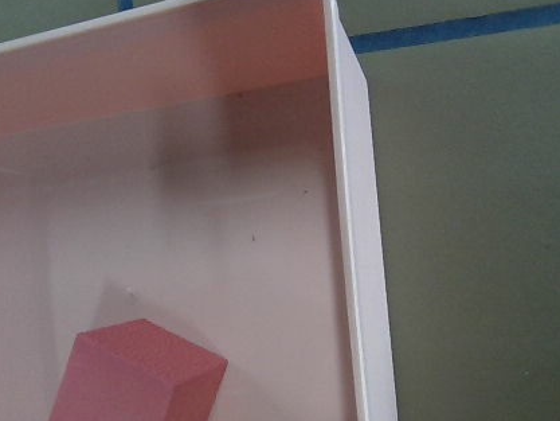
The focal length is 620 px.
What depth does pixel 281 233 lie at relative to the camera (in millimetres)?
348

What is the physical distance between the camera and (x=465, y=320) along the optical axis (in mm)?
315

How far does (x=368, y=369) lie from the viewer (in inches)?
9.54

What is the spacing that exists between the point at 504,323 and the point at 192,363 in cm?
16.4

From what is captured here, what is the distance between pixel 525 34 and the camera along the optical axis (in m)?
0.314

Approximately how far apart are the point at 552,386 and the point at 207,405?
18.5cm

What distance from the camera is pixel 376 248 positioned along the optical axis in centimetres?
30.8

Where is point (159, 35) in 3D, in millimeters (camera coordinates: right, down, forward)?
(-54, -78, 285)

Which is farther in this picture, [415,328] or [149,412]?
[415,328]

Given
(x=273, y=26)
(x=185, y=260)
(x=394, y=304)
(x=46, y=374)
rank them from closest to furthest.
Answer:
(x=273, y=26) < (x=394, y=304) < (x=185, y=260) < (x=46, y=374)

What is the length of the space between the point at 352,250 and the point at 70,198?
9.07 inches

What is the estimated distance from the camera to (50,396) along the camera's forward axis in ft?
1.291

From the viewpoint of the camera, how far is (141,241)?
37.8cm

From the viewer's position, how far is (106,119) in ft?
1.281

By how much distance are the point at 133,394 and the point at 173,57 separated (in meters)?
0.167

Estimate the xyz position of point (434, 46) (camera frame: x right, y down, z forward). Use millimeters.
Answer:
(81, -86, 329)

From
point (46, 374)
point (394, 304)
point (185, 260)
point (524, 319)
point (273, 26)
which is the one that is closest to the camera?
point (273, 26)

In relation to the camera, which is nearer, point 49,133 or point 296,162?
point 296,162

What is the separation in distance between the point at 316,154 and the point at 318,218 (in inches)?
1.40

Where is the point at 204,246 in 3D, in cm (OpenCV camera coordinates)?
(-4.4, 2.1, 36.4)

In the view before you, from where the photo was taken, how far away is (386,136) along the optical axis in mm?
334

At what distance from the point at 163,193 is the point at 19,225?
0.108 metres
